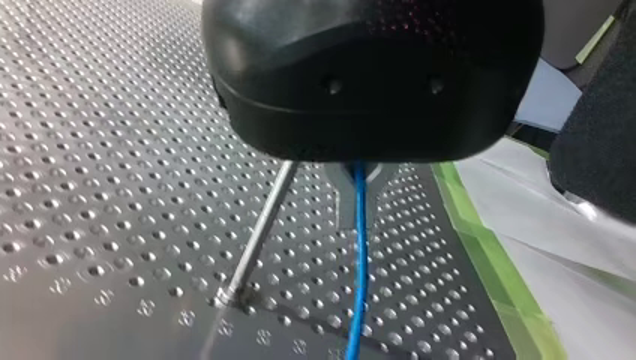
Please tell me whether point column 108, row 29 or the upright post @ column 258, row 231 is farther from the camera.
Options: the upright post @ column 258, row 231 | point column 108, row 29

point column 108, row 29

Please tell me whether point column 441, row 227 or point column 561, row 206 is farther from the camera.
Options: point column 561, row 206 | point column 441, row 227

point column 561, row 206

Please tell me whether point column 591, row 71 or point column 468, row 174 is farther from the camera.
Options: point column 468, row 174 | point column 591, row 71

point column 591, row 71

